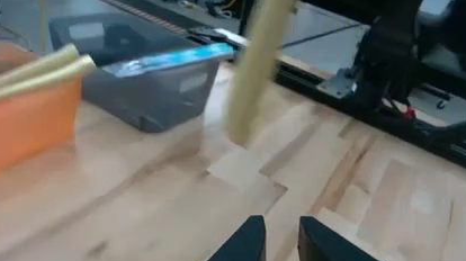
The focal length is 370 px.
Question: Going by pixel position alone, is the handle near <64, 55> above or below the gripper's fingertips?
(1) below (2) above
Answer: 2

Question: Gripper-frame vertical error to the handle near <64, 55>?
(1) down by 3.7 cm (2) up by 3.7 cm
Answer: 2

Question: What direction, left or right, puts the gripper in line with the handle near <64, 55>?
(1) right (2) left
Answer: 2

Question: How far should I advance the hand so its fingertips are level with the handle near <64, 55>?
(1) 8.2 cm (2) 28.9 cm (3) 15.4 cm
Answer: 2

